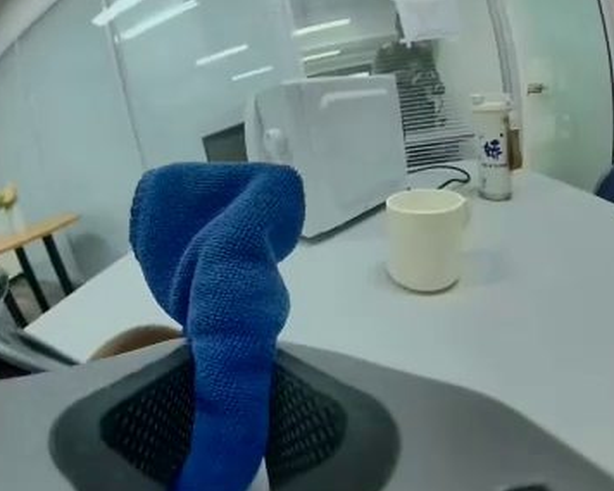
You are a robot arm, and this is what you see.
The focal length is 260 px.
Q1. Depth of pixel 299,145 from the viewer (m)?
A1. 0.359 m.

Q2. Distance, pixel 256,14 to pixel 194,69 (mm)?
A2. 435 mm.

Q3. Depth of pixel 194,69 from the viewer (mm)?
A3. 1095 mm.

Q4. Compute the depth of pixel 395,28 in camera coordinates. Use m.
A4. 1.009 m.

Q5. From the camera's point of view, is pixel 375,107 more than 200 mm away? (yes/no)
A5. Yes.

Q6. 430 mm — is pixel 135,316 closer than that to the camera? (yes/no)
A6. Yes.

